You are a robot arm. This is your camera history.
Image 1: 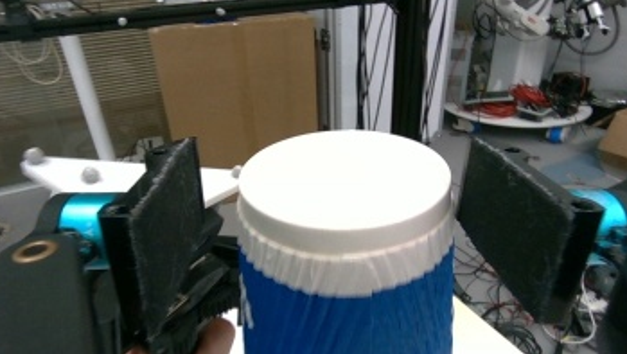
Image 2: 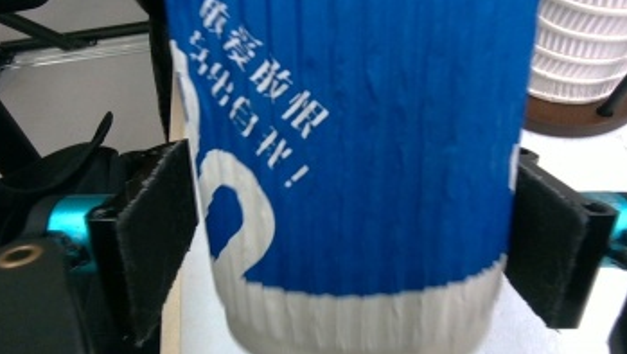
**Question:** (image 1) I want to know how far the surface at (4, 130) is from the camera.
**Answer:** The depth is 6.6 feet.

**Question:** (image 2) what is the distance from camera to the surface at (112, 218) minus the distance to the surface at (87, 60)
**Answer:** Estimated -4.6 feet.

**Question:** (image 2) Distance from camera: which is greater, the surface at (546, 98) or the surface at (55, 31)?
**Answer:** The surface at (55, 31).

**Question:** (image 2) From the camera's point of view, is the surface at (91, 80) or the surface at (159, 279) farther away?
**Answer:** The more distant is the surface at (91, 80).

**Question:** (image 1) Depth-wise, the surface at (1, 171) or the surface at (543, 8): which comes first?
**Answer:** The surface at (1, 171).

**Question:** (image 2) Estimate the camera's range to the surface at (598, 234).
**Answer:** Somewhere near 0.2 feet.

